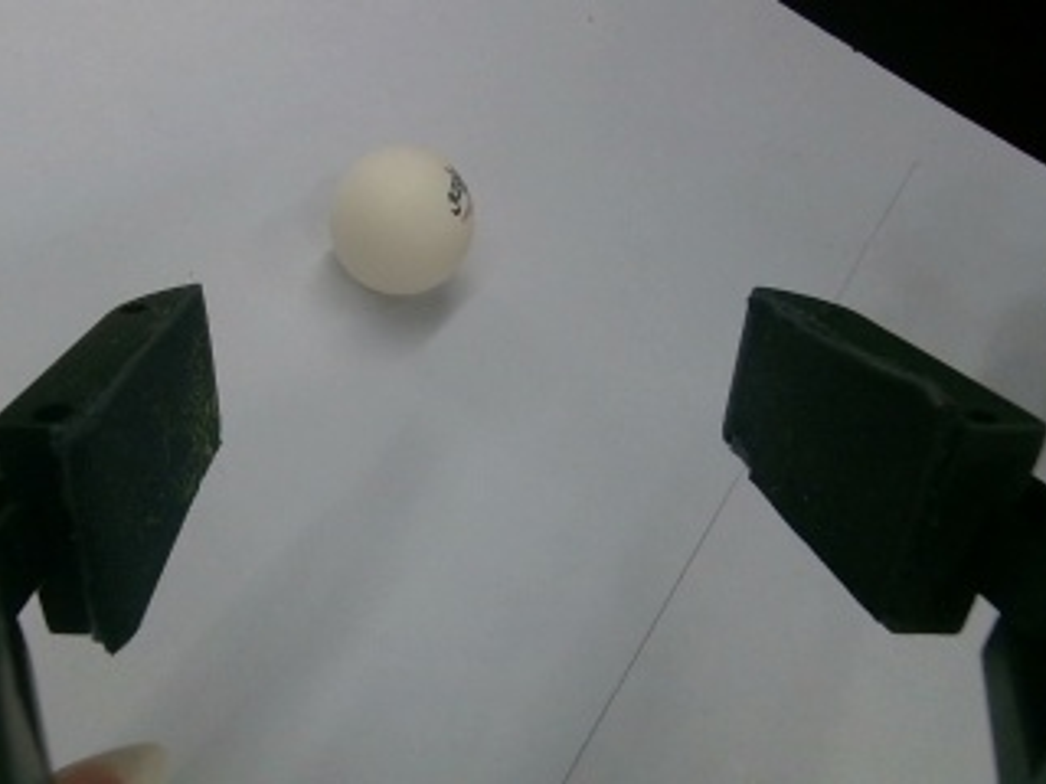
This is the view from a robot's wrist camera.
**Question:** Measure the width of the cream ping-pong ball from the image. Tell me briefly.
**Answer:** It's about 37 millimeters across.

